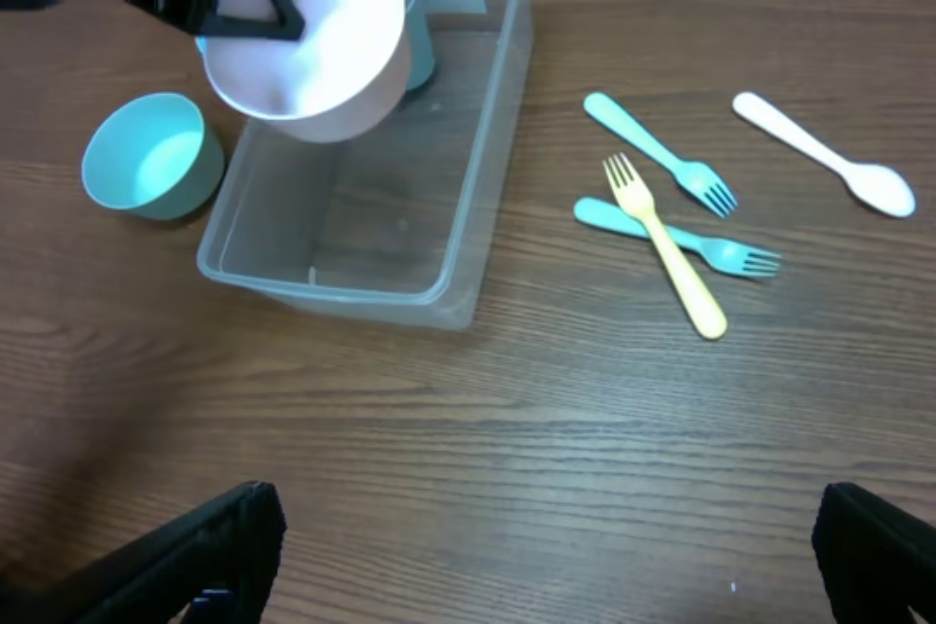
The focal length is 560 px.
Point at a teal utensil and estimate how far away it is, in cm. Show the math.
Location: (692, 172)
Edge pixels: (589, 93), (734, 207)
Size in pixels = √((734 - 589)² + (207 - 93)²) = 184 px
Physical size ≈ 15.8 cm
Distance from the camera = focal length × physical size / size in pixels = 560 × 15.8 / 184 = 48.1 cm
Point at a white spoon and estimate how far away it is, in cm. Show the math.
Location: (877, 184)
Edge pixels: (733, 107), (914, 205)
Size in pixels = √((914 - 733)² + (205 - 107)²) = 206 px
Physical size ≈ 15.4 cm
Distance from the camera = focal length × physical size / size in pixels = 560 × 15.4 / 206 = 41.9 cm
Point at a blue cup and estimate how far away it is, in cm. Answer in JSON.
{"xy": [153, 162], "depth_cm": 54.8}
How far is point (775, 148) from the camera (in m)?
0.445
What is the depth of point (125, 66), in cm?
60.7
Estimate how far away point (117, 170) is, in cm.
52.6
